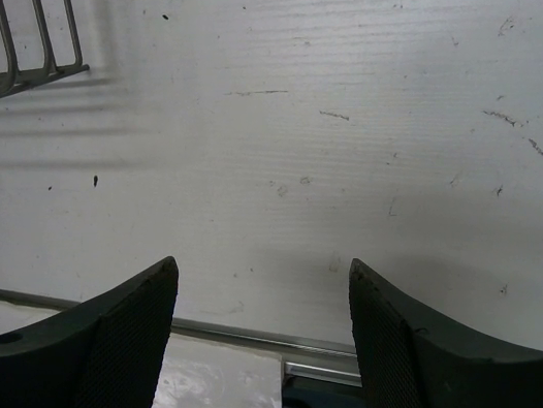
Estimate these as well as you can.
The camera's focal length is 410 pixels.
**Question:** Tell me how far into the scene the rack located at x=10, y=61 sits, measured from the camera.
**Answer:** 27 cm

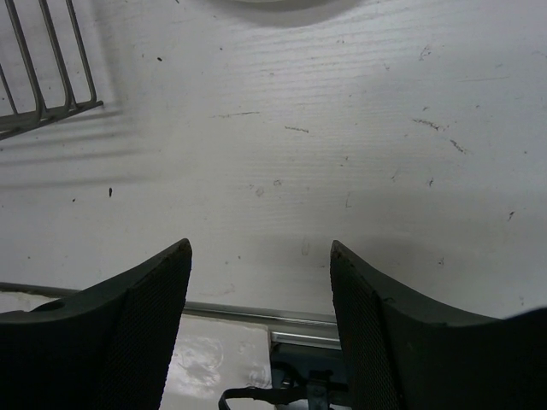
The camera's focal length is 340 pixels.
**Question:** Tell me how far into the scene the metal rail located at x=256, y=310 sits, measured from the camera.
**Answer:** 28 cm

